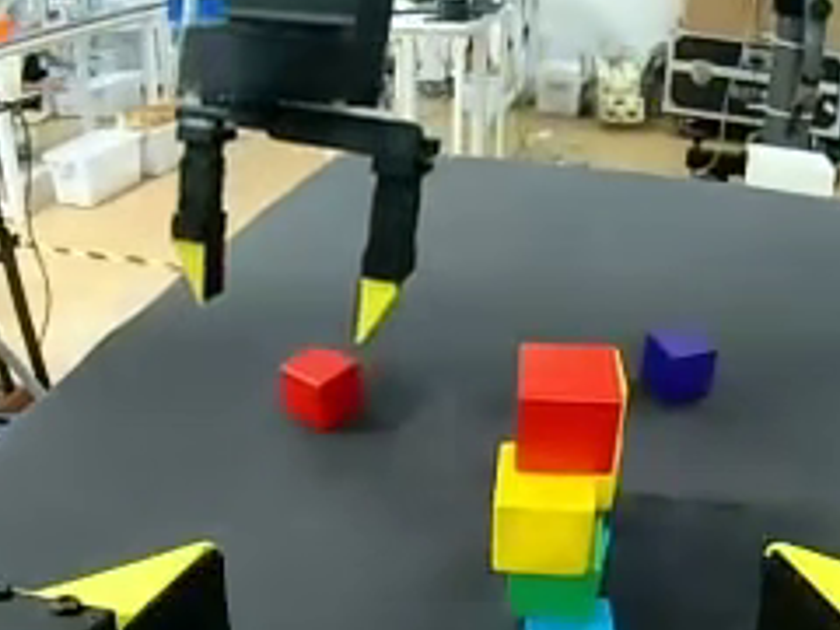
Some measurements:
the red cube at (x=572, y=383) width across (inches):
1.2
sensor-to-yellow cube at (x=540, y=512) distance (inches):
8.3
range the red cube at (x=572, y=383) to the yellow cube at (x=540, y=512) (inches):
1.5
